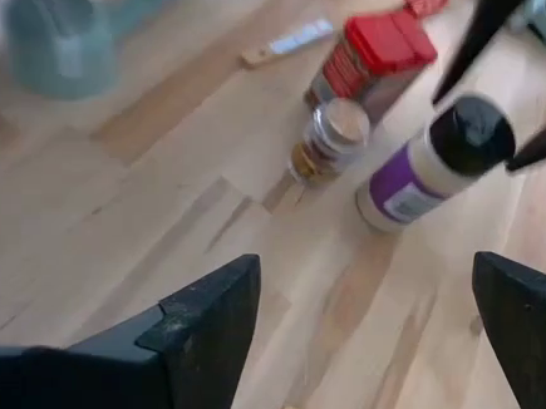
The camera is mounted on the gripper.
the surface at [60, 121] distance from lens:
26.0 centimeters.
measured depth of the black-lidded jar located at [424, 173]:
23.0 centimeters.
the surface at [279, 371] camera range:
23.6 centimeters.
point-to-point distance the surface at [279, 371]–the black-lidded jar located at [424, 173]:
14.3 centimeters.
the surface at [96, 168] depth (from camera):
25.4 centimeters.
